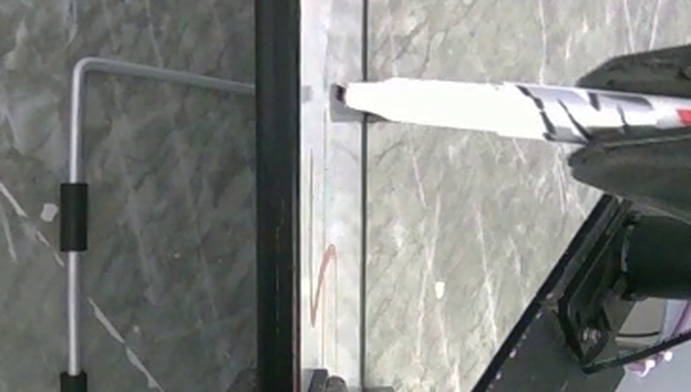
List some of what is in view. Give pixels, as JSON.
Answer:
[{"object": "wire leg", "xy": [74, 290]}]

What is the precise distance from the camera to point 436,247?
0.48 metres

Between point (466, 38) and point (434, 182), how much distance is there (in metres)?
0.09

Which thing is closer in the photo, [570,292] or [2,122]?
[2,122]

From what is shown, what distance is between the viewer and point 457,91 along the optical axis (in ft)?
0.50

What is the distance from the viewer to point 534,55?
554 mm

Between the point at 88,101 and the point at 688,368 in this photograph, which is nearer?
the point at 88,101

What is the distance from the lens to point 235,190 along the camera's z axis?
375mm

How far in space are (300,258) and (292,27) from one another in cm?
3.0

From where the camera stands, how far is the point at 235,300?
1.226 feet

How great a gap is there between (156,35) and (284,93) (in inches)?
10.05

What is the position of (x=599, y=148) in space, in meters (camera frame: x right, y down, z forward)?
(0.046, -0.008, 0.152)

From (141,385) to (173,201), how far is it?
3.12 inches

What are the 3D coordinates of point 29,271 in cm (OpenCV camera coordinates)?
(-11.9, 2.9, 30.4)

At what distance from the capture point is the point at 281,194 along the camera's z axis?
108 millimetres

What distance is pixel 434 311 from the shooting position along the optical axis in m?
0.48

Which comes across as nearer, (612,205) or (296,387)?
(296,387)

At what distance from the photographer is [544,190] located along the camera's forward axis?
565mm
